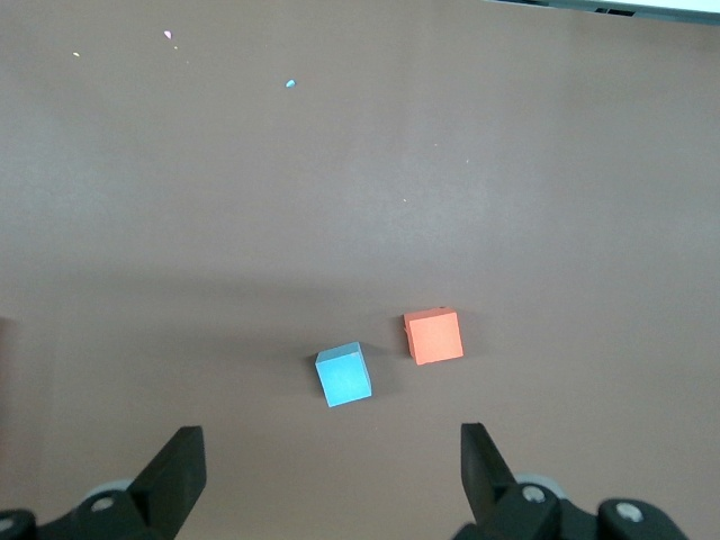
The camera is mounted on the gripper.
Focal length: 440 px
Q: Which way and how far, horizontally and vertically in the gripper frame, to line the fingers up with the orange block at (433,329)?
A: Shift 105 mm to the right and 59 mm down.
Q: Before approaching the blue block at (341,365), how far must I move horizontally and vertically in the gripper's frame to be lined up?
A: To center the blue block at (341,365) on the tool axis, the gripper moves 13 mm to the left and 106 mm down.
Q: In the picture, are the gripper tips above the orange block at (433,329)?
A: No.
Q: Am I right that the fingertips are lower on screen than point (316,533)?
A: No.
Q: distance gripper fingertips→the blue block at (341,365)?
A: 403 mm in a straight line.
